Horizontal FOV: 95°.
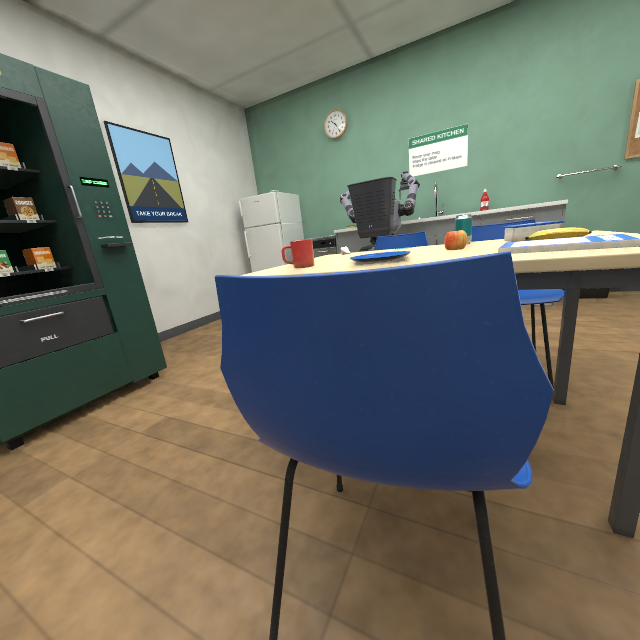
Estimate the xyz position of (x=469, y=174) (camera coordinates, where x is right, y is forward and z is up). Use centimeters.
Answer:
(160.7, 313.4, 156.4)

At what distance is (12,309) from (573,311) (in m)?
2.523

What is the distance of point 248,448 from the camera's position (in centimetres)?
126.4

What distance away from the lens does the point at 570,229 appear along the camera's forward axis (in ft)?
3.016

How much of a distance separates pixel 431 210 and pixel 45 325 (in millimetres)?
3555

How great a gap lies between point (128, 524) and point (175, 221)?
2.912 meters

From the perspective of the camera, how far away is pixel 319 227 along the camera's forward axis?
13.336 feet

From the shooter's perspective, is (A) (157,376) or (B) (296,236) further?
(B) (296,236)

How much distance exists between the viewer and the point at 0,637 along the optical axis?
70.5cm

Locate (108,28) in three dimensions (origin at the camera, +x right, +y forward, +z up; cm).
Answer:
(-173.0, 238.5, 238.5)

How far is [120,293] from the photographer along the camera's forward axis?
1838 mm

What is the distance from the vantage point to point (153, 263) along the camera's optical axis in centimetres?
293.6

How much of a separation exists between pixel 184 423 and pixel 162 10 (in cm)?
309.2

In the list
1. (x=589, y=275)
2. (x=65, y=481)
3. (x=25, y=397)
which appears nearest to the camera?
(x=589, y=275)

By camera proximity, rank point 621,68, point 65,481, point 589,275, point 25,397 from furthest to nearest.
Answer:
1. point 621,68
2. point 25,397
3. point 65,481
4. point 589,275

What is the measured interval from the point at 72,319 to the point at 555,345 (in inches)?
114.68

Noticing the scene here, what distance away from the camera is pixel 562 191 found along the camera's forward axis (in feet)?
9.334

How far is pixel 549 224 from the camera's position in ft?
3.368

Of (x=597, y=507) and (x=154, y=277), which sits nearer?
(x=597, y=507)

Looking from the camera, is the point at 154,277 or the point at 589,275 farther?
the point at 154,277

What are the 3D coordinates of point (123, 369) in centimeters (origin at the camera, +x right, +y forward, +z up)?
(-125.6, 186.4, -31.6)

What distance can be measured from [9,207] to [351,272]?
226.6 centimetres

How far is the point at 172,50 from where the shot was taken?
272.9cm
